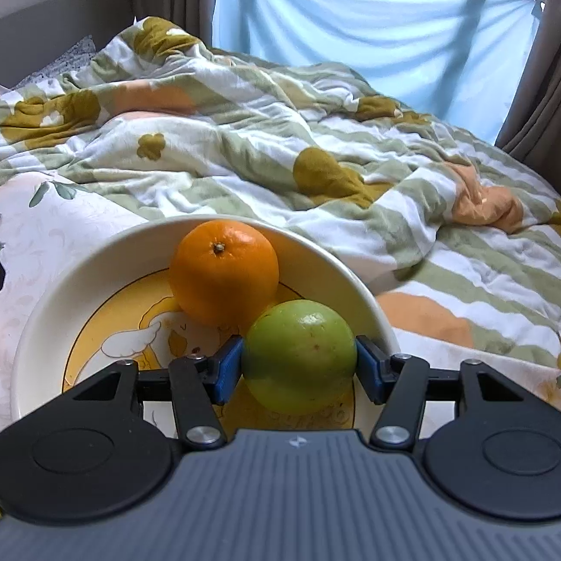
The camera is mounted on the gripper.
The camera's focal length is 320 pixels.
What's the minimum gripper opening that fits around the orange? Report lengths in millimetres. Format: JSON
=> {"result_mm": 57}
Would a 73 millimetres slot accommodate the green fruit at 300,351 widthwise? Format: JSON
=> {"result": true}
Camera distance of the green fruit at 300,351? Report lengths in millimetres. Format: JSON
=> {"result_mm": 112}
